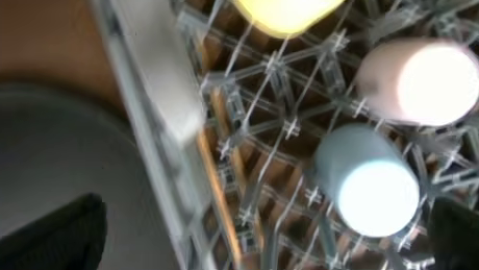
Q: For alignment with the plate at pixel [29, 178], what lateral step should the arm take, in centimeters? Just the number. Count right as positive.
A: -25.8
Q: Compute the distance along the gripper's forward axis from the finger tips to the plate at pixel [29, 178]. I need it in centimeters. Just the number.
A: 21.6
